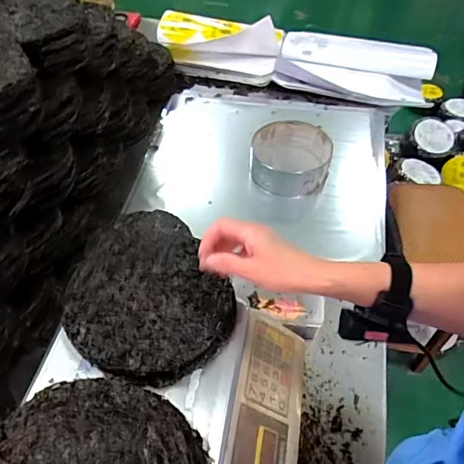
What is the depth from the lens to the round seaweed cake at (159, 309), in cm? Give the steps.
Edges: (102, 229), (204, 365)
Physical size across the view: about 21.8 cm
Apparent size = sqrt((204 - 102)^2 + (365 - 229)^2) = 170 px
Focal length: about 420 px
Distance from the camera = focal length * physical size / apparent size = 420 * 21.8 / 170 = 53.9 cm
